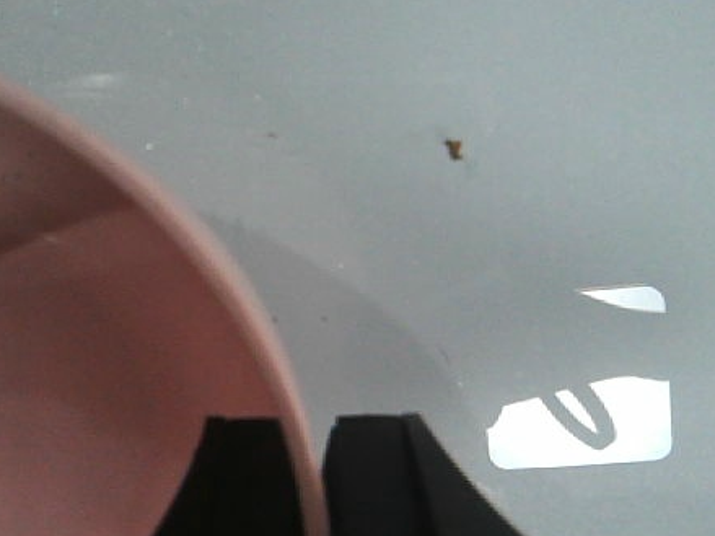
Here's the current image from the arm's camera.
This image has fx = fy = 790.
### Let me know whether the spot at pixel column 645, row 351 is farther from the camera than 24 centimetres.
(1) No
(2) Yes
1

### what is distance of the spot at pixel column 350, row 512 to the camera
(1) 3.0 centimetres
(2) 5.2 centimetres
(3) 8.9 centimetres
3

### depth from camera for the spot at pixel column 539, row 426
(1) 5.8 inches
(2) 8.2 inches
1

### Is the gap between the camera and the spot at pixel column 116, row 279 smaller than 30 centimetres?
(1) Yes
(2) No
1

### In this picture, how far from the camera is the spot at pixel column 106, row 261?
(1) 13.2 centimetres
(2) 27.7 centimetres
1

